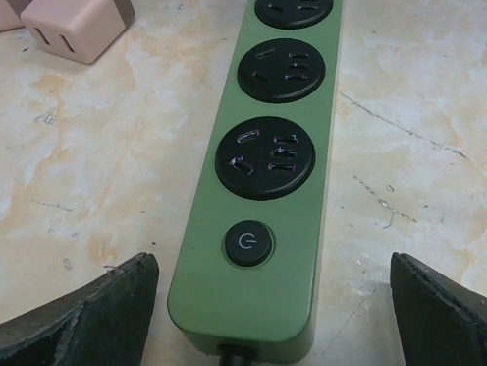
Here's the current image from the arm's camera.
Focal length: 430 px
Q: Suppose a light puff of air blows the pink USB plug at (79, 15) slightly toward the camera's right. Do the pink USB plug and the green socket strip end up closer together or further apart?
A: closer together
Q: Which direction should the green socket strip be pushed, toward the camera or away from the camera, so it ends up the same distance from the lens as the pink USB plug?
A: away from the camera
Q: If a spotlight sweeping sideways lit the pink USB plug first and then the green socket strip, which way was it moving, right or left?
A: right
